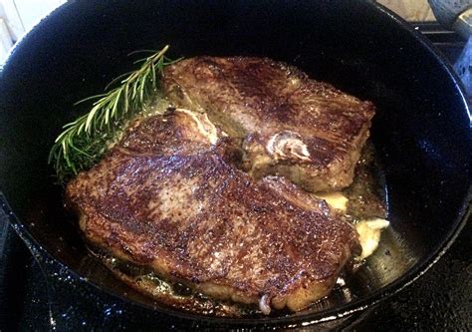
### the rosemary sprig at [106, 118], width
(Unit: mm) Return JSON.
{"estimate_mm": 34}

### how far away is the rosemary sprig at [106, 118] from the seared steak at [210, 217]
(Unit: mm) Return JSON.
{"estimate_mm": 117}

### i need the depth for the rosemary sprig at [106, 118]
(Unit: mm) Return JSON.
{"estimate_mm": 599}

